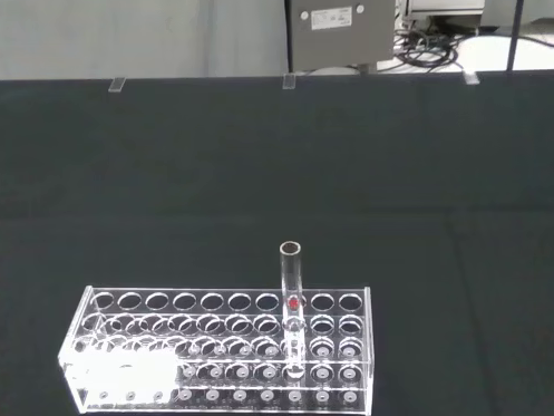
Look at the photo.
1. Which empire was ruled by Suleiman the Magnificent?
The Ottoman Empire.
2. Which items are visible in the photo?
A clear rack, a test tube, a dark covering, pieces of tape, cables and a grey box-like object.
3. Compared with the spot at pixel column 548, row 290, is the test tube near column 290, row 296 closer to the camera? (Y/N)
Y
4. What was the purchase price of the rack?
The photo cannot show its price.
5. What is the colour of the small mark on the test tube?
The mark is red.
